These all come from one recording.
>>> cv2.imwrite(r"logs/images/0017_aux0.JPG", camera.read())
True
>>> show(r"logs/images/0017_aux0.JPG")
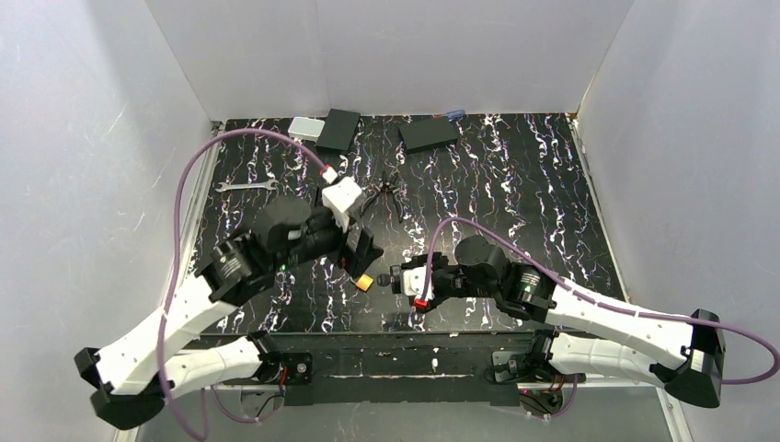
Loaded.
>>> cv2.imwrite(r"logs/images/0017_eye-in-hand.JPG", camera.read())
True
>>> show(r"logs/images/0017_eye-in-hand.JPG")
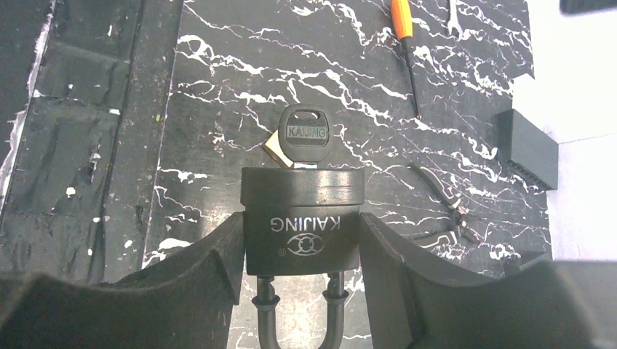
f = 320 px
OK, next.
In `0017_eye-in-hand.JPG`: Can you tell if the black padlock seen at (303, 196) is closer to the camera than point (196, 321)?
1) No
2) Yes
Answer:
1
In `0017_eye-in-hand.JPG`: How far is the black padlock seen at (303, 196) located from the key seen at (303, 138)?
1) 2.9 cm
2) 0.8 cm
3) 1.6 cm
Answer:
1
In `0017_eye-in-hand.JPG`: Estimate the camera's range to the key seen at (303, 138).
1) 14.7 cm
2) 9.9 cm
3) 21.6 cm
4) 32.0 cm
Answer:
1
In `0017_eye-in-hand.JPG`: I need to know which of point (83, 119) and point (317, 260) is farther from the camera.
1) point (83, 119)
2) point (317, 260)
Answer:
1
